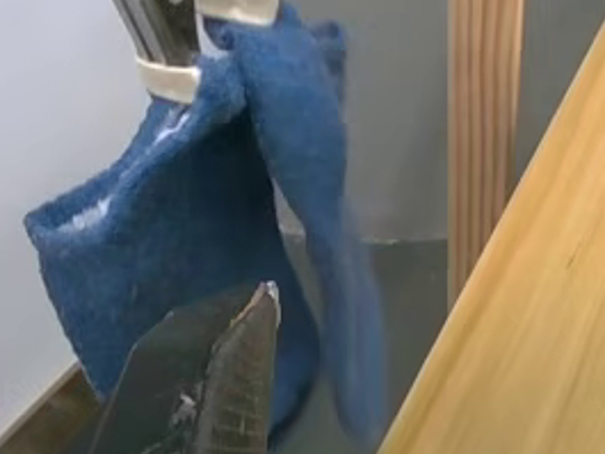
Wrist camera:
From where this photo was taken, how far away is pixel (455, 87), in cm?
Maybe 58.4 centimeters.
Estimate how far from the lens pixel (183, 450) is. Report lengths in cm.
About 6.8 centimeters from the camera.
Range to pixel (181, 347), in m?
0.078 meters.
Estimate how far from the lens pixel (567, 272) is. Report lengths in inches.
It's about 16.6 inches away.
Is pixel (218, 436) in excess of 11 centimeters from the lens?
no
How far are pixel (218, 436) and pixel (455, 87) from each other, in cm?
The distance is about 53.2 centimeters.
